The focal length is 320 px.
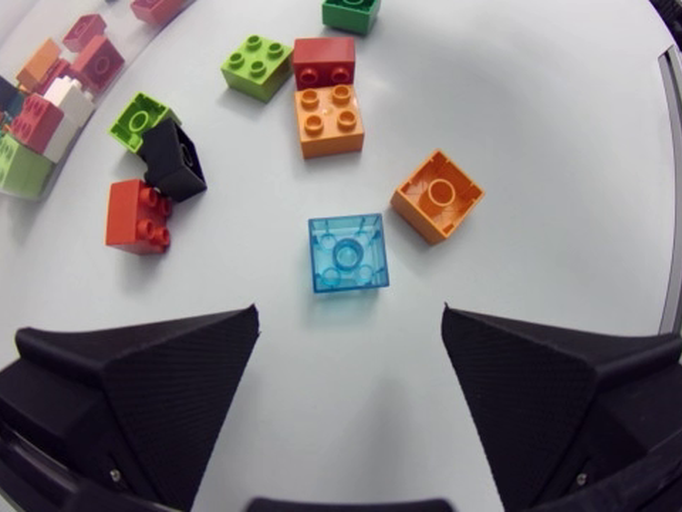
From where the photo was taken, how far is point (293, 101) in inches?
6.61

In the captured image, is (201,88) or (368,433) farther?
(201,88)

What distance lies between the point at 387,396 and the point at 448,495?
78 mm

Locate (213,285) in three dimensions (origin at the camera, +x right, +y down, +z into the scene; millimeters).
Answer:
(-64, 15, 153)

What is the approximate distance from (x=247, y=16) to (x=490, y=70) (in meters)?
0.18

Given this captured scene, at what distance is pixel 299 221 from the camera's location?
0.16 m

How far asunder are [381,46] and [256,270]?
0.520ft

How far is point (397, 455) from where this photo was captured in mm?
143

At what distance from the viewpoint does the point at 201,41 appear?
17.5 cm

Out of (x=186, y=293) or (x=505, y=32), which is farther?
(x=505, y=32)

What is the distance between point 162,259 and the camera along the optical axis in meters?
0.15

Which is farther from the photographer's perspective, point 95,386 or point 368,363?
point 368,363

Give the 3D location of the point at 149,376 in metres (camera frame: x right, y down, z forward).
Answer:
(-0.038, 0.024, 0.053)

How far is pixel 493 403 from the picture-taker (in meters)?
0.07

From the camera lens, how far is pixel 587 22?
0.19 m

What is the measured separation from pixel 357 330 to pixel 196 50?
0.21 meters

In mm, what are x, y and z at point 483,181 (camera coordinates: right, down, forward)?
(79, -41, 163)

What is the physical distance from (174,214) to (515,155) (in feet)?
0.65

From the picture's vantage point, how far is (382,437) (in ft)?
0.47

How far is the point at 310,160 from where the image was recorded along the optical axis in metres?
0.16

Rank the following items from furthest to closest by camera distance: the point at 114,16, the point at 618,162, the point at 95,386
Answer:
the point at 618,162
the point at 114,16
the point at 95,386

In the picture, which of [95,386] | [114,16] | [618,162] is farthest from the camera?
[618,162]

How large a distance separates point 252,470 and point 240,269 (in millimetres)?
109
